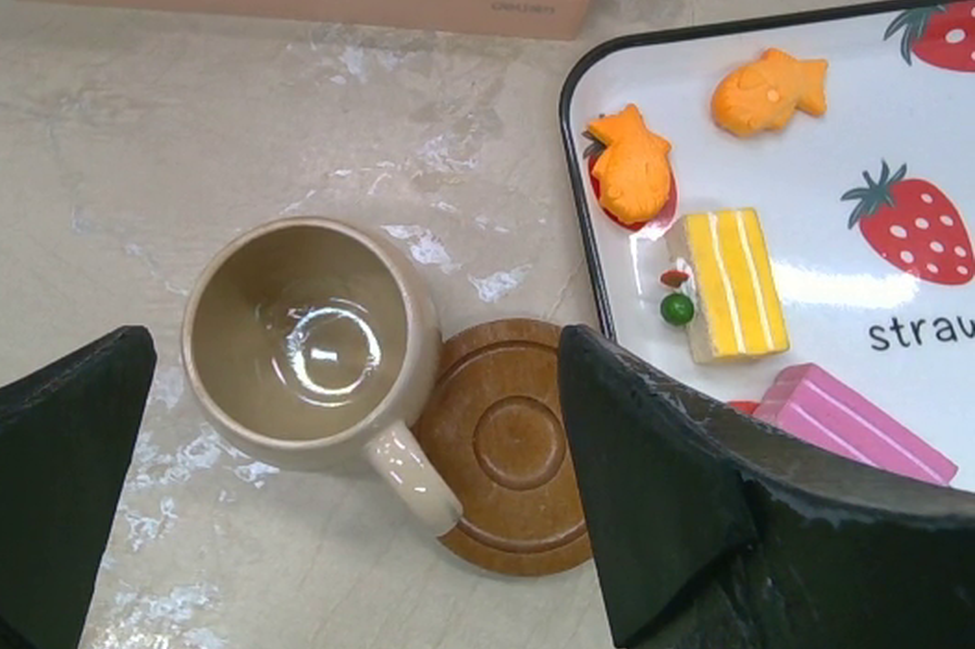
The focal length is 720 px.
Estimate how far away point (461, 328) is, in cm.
34.2
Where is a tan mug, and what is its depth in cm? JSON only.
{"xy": [311, 335], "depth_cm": 33.6}
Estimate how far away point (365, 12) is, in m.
0.38
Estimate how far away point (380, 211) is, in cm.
36.2
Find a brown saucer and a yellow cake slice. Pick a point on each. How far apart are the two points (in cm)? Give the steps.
Brown saucer: at (487, 428), depth ≈ 32.3 cm
Yellow cake slice: at (739, 324), depth ≈ 30.4 cm
Offset in the image plane ≈ 11.6 cm
Depth offset = 32.3 - 30.4 = 1.9 cm
Straight-line distance = √(offset in the image plane² + depth offset²) = √(11.6² + 1.9²) = 11.8 cm
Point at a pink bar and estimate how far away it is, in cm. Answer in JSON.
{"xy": [809, 404], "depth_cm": 29.3}
